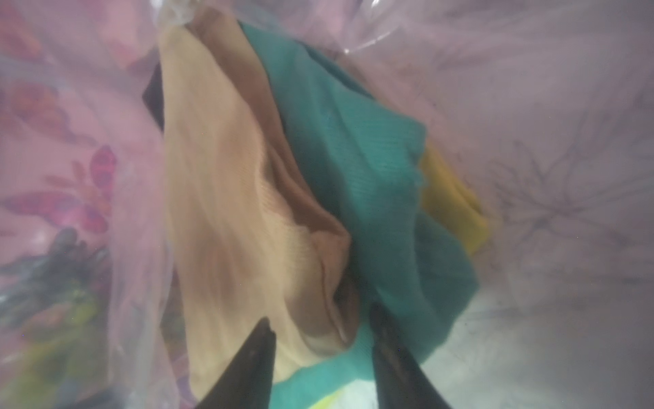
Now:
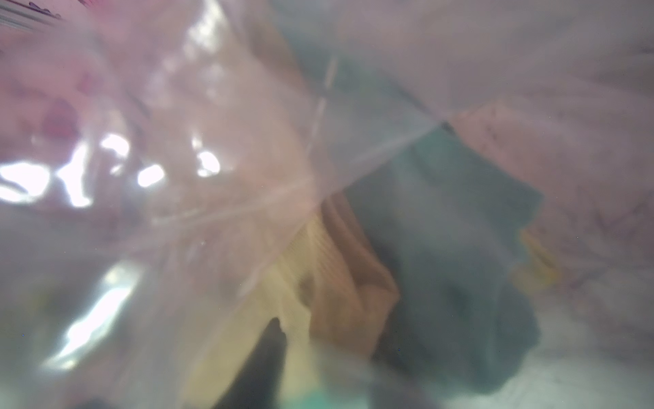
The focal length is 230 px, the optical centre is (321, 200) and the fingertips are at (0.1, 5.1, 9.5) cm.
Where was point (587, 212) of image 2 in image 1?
[525, 163]
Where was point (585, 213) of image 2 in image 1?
[523, 164]
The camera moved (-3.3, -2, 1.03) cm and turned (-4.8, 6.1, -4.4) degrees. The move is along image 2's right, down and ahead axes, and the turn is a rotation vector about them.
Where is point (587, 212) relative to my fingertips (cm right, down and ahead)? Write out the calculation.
Same point in image 1: (525, 163)
Lens distortion: small
Without the rotation = (525, 163) rotated by (4.8, -6.1, 4.4) degrees = (490, 161)
Shift in x = 490 - 587 = -97 px
Pixels from centre = 490 - 321 = 169 px
Depth = (focal length × move right - pixels from centre × move ahead) / shift = (230 × (-3.3) - 169 × 1.03) / (-97) = (-759 - 174.07) / (-97) = -933.07 / (-97) = 9.6 cm
Right of the camera = (x - centre x) × depth / focal length = (587 - 321) × 9.6 / 230 = 11.1 cm
Down from the camera = (y - centre y) × depth / focal length = (212 - 200) × 9.6 / 230 = 0.5 cm
From the fingertips = (right, down, depth) - fingertips = (11.1, 0.5, 9.6) - (0.1, 5.1, 9.5) = (11.0, -4.6, 0.1) cm
Between the fingers? no
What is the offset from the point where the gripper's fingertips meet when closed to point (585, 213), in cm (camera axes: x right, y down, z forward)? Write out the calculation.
Same point in image 1: (523, 164)
Lens distortion: small
Without the rotation = (523, 164) rotated by (4.8, -6.1, 4.4) degrees = (488, 162)
Shift in x = 488 - 585 = -97 px
Pixels from centre = 488 - 321 = 167 px
Depth = (focal length × move right - pixels from centre × move ahead) / shift = (230 × (-3.3) - 167 × 1.03) / (-97) = (-759 - 172.01) / (-97) = -931.01 / (-97) = 9.6 cm
Right of the camera = (x - centre x) × depth / focal length = (585 - 321) × 9.6 / 230 = 11.0 cm
Down from the camera = (y - centre y) × depth / focal length = (213 - 200) × 9.6 / 230 = 0.5 cm
From the fingertips = (right, down, depth) - fingertips = (11.0, 0.5, 9.6) - (0.1, 5.1, 9.5) = (10.9, -4.6, 0.1) cm
Between the fingers? no
